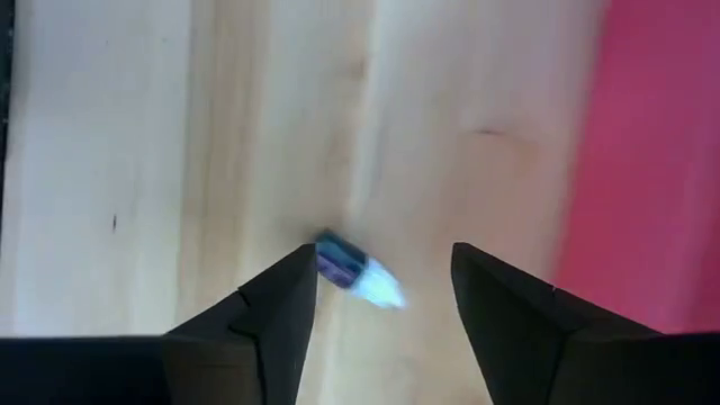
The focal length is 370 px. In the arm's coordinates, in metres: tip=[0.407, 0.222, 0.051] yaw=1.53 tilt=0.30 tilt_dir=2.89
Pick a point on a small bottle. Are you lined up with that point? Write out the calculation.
Small bottle: pixel (358, 270)
Spot straight below the gripper: (372, 232)
Offset right in the picture ≈ -0.007 m
Offset up in the picture ≈ -0.014 m
Picture right, in the arm's axes = (cos(yaw), sin(yaw)) = (cos(1.53), sin(1.53)) = (0.041, 0.999)
Picture up, in the arm's axes = (-sin(yaw), cos(yaw)) = (-0.999, 0.041)
Move = offset right × picture right + offset up × picture up = -0.007 × (0.041, 0.999) + (-0.014) × (-0.999, 0.041) = (0.014, -0.008) m
Target = tip + move = (0.407, 0.222) + (0.014, -0.008) = (0.421, 0.214) m
Length of the move = √(0.014² + (-0.008)²) = 0.016 m
Lined up (within 0.02 m)? 0.016 < 0.02, so yes
